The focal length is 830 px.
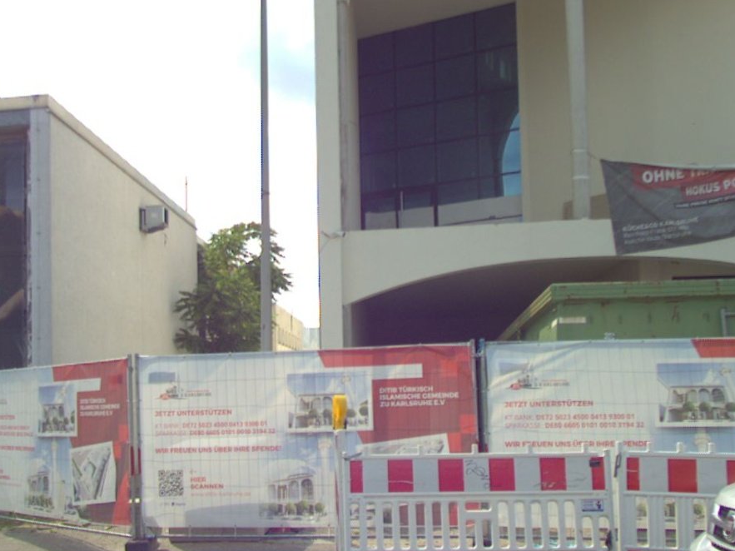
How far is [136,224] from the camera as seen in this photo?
21172mm

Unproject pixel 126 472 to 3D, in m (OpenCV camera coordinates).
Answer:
(-2.47, 1.95, 8.16)

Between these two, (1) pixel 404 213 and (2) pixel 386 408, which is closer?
(2) pixel 386 408

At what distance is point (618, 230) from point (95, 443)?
10.4 m

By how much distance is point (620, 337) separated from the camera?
8145 mm

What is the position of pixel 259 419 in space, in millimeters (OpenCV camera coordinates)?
(-1084, 1404, 8184)

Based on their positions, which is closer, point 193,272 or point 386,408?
point 386,408

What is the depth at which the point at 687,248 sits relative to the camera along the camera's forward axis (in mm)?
15419

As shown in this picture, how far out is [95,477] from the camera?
27.9 ft

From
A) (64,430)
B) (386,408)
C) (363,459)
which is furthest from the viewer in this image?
(64,430)

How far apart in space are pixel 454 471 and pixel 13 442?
594 centimetres

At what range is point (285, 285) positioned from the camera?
28715mm

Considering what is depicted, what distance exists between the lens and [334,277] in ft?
50.1

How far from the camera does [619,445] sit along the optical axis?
25.7 feet

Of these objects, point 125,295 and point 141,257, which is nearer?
point 125,295

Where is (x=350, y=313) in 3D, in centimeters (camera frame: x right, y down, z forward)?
(-35, 69, 1559)

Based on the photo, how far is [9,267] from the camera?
1593 centimetres

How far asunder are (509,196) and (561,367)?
1334 centimetres

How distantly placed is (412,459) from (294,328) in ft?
184

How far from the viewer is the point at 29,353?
1545cm

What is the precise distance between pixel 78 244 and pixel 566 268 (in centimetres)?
1030

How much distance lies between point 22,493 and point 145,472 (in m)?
2.34

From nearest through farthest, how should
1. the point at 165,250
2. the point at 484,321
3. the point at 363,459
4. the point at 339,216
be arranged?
1. the point at 363,459
2. the point at 339,216
3. the point at 165,250
4. the point at 484,321
